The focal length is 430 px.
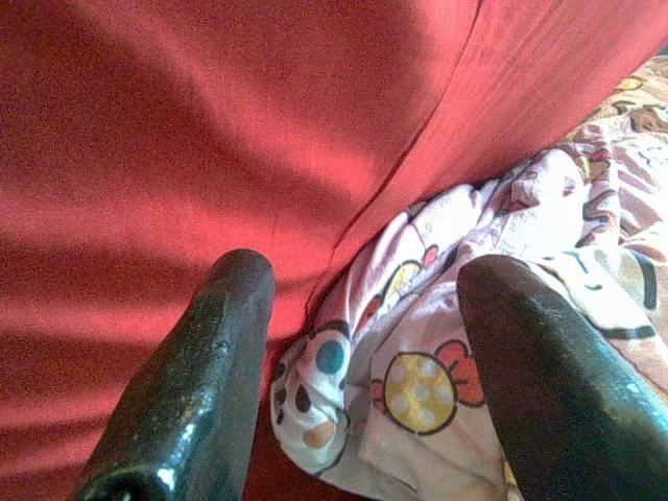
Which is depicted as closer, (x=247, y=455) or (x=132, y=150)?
(x=247, y=455)

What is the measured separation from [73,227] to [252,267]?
0.06 metres

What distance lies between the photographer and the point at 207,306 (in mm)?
74

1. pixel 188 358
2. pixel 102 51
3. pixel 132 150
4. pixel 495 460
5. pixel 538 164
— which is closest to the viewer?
pixel 188 358

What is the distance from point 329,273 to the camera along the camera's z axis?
0.37 metres

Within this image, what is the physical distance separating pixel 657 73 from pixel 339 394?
118.2 centimetres

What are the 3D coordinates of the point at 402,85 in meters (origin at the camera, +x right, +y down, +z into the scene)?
(0.027, -0.063, 0.161)

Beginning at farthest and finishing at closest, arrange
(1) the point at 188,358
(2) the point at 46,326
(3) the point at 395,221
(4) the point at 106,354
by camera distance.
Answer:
(3) the point at 395,221
(4) the point at 106,354
(2) the point at 46,326
(1) the point at 188,358

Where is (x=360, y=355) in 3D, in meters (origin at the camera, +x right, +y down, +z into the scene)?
(0.028, 0.103, 0.412)

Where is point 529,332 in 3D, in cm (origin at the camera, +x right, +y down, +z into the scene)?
(3.3, 1.4, 7.1)

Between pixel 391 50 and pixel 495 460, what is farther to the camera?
pixel 495 460

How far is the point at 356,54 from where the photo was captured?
0.13 m

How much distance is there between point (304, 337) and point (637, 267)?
32.7 centimetres

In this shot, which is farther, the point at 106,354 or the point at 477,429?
the point at 477,429

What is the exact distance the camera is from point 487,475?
0.33 m

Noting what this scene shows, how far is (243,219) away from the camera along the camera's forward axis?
163mm

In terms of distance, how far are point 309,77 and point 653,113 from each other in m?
1.01

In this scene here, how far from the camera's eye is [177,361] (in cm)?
6.3

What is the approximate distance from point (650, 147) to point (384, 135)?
31.78 inches

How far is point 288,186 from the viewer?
0.549 ft

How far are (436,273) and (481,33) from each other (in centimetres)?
27.8

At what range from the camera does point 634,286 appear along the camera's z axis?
0.39 meters

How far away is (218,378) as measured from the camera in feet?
0.20
